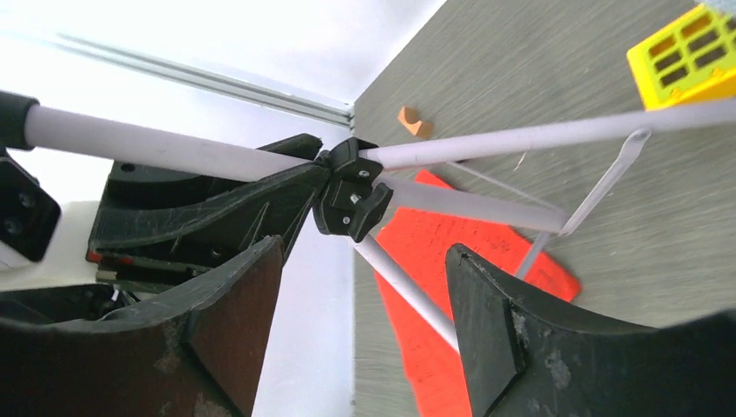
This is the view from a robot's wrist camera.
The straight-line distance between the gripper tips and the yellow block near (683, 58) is thirty centimetres.
